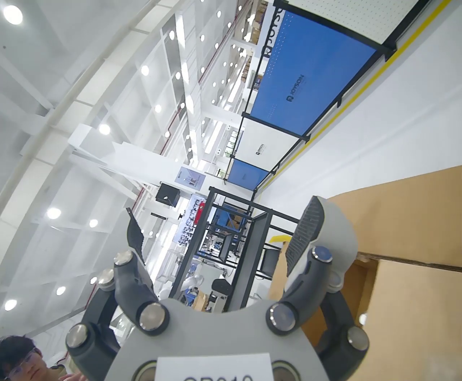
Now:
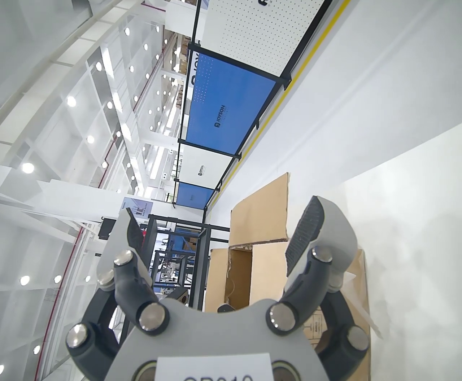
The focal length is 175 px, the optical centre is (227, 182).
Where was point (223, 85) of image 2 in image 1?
[304, 53]
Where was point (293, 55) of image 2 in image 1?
[401, 19]
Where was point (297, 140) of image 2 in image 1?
[394, 127]
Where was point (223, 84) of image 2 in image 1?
[304, 51]
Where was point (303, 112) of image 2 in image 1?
[409, 92]
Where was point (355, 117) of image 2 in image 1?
out of view
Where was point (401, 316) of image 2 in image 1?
out of view
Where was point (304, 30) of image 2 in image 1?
out of view
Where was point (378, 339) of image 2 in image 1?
out of view
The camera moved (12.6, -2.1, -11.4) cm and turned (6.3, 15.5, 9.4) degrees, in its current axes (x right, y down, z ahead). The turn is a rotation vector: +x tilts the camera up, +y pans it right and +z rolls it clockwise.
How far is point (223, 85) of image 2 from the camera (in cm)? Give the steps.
Match in image 1: (304, 53)
Lens distortion: too large to triangulate
Depth by eye: about 222.9 cm
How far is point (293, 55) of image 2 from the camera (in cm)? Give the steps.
Match in image 1: (401, 19)
Lens distortion: too large to triangulate
Depth by eye: about 186.5 cm
